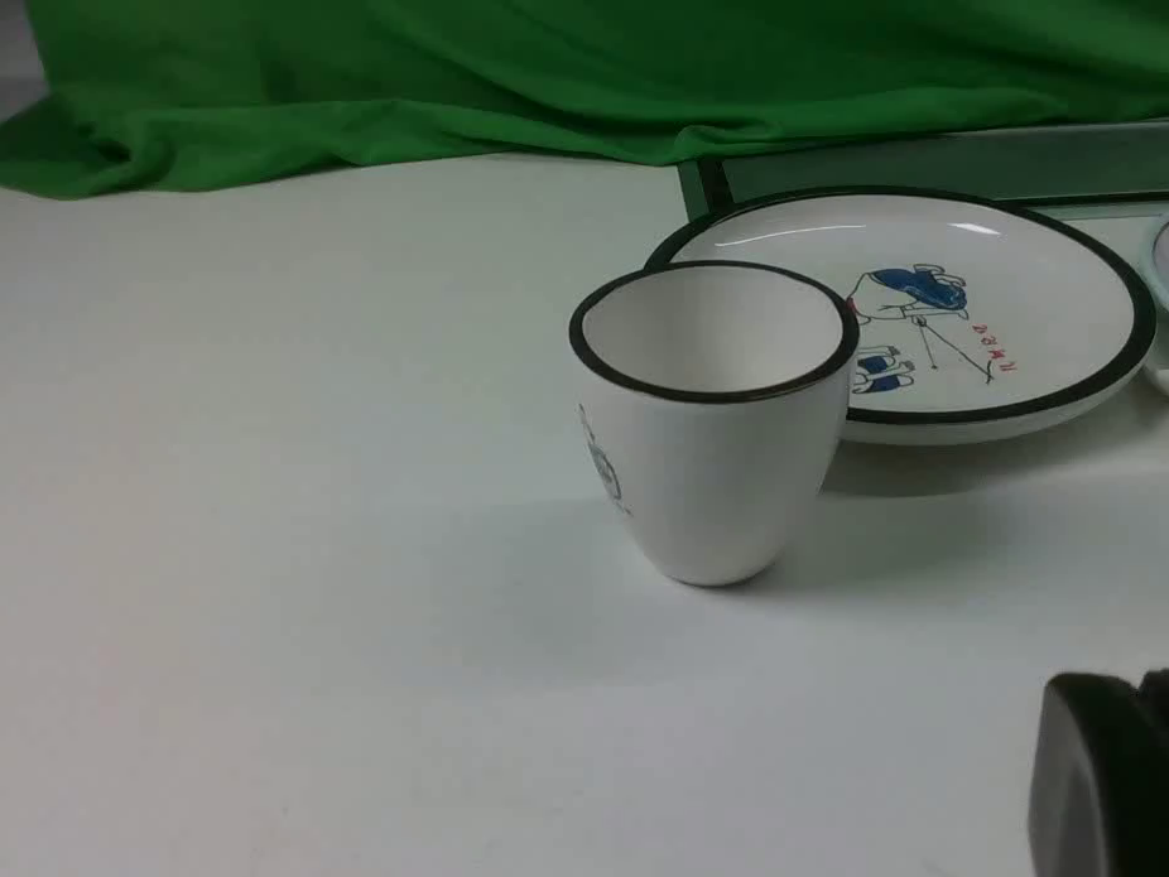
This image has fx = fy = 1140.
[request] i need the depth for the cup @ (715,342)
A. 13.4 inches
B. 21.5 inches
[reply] A.
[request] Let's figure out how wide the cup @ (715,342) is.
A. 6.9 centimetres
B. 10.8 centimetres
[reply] A.
